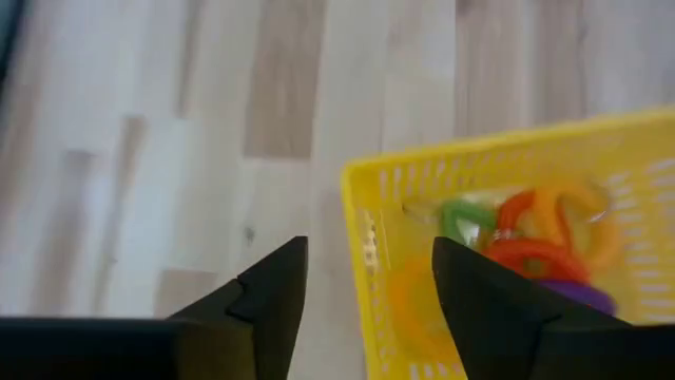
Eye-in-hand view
<question>Up or down, and how much, to bring the fingers in line with the yellow bin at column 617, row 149 in the wrist camera picture?</question>
<answer>The gripper's vertical error to the yellow bin, expressed in its own frame, is 1.7 cm up.</answer>
<question>How far does the camera sit from the yellow bin?</question>
<answer>Along the camera's viewing axis, the yellow bin is 16.6 cm out.</answer>
<question>Looking at the image, is the yellow bin situated on the gripper's left or right?</question>
<answer>Relative to the end effector, the yellow bin falls on the right.</answer>
